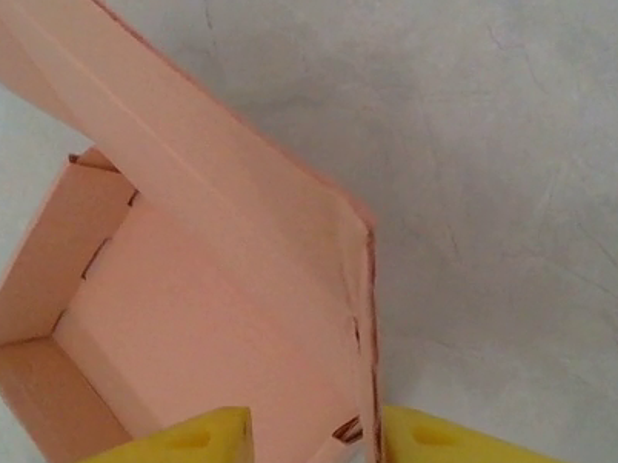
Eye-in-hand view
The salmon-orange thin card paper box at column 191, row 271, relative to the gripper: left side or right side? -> left
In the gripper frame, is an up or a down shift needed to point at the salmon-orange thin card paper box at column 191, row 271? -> down
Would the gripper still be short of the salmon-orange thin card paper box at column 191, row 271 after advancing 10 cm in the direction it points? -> yes
